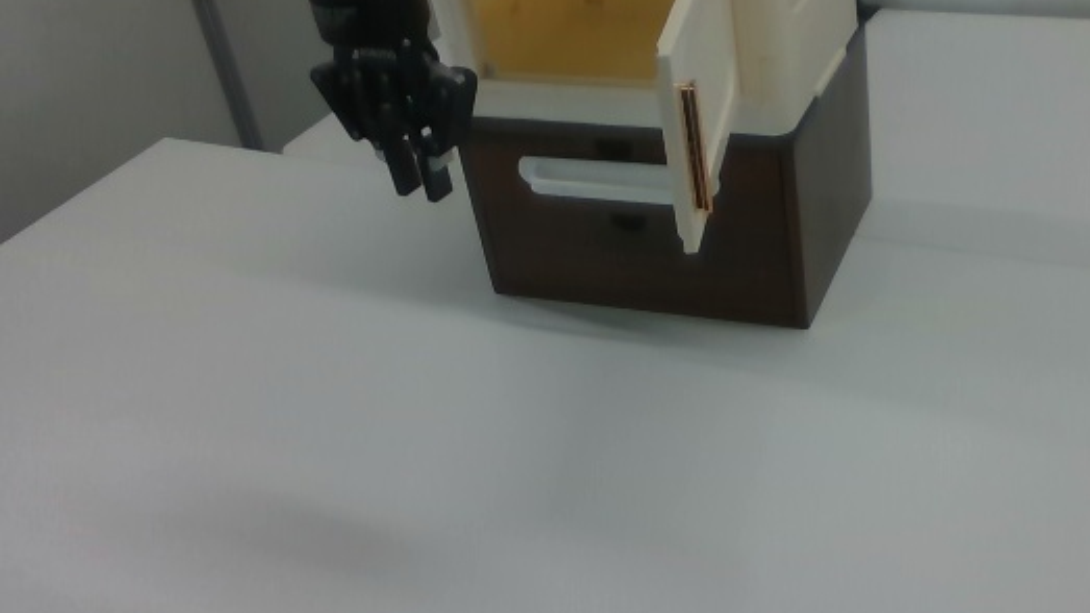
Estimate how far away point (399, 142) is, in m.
0.917
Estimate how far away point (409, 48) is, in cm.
84.1
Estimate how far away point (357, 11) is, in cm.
81.5
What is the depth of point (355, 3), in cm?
81.3
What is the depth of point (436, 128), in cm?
86.4
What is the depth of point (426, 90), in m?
0.869
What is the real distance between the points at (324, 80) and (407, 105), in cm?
7.8
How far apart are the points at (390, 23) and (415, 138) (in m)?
0.089
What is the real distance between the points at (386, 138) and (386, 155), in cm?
1.2
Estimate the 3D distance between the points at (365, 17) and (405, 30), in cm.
2.7
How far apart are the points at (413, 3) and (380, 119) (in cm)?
9.8
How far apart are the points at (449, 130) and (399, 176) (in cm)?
8.1
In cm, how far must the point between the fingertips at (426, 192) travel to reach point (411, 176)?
1.8
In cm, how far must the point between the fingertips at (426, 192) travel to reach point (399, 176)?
2.3
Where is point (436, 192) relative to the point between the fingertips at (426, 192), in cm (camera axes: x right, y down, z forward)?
1.1, 0.1, -2.0
